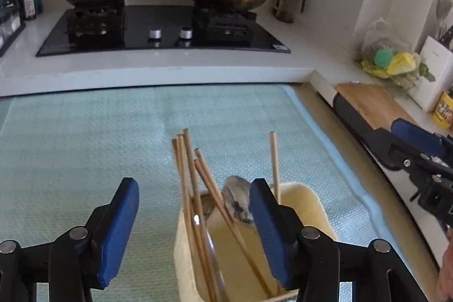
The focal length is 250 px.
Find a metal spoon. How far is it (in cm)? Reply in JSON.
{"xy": [237, 202], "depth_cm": 26.0}
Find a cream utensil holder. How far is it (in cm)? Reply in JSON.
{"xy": [311, 209], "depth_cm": 26.1}
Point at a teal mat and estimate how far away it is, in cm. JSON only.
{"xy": [79, 151], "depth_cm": 42.9}
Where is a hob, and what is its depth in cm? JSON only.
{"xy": [161, 32], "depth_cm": 72.2}
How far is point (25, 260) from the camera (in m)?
0.07
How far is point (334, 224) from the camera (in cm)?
36.5
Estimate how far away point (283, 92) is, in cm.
65.4
